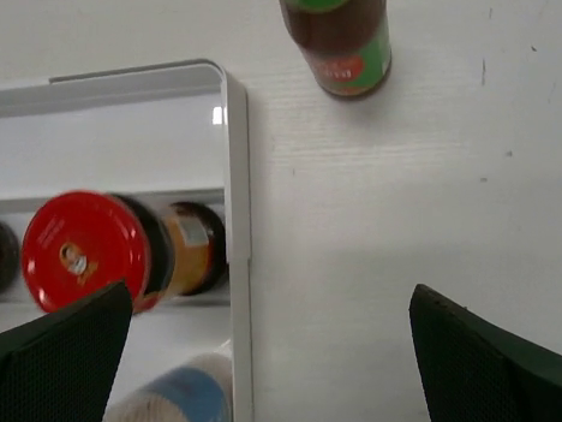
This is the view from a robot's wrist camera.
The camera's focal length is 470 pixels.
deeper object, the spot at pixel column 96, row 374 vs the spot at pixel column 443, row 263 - The spot at pixel column 443, row 263.
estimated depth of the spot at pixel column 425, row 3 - 32.1 centimetres.
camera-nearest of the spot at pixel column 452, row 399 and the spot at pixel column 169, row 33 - The spot at pixel column 452, row 399.
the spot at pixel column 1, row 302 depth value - 39.0 centimetres.
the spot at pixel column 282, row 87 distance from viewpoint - 34.3 centimetres.
